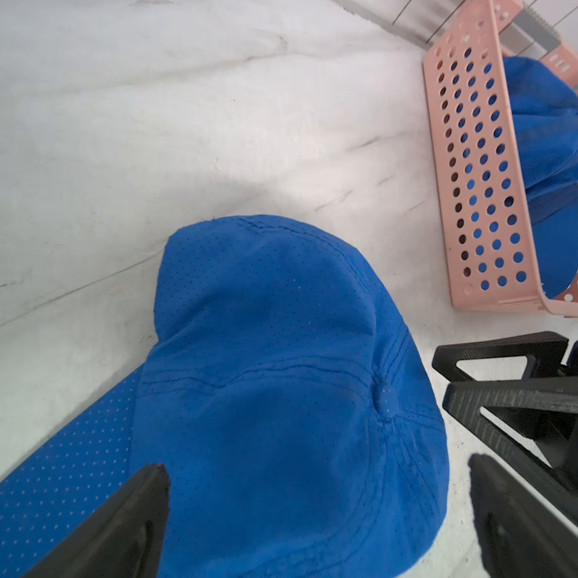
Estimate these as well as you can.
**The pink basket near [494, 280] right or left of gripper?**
Right.

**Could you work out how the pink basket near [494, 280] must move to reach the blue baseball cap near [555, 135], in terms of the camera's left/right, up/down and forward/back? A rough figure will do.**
Right by 0.08 m, then up by 0.13 m, then forward by 0.04 m.

